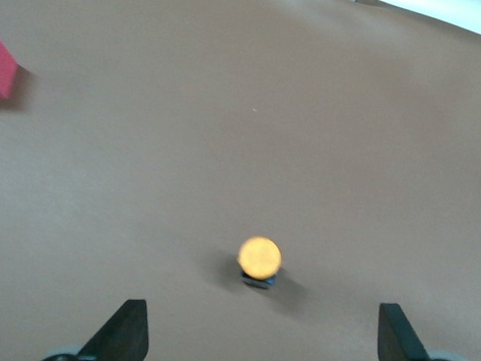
Query: how wide would u say the button @ (259, 261) is
Report lengths in mm.
Result: 42 millimetres
Query: Estimate the camera's range to the button @ (259, 261). Report lengths in mm.
Result: 365 millimetres
